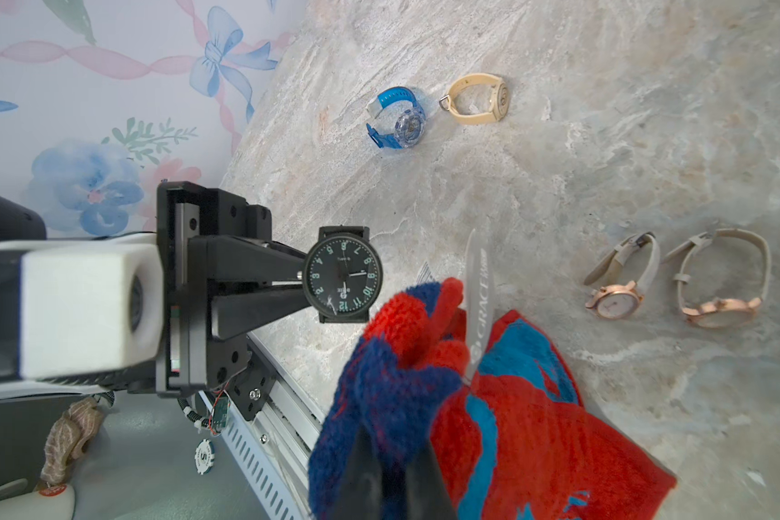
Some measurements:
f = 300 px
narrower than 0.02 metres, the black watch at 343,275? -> No
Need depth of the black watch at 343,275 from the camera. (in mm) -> Around 150 millimetres
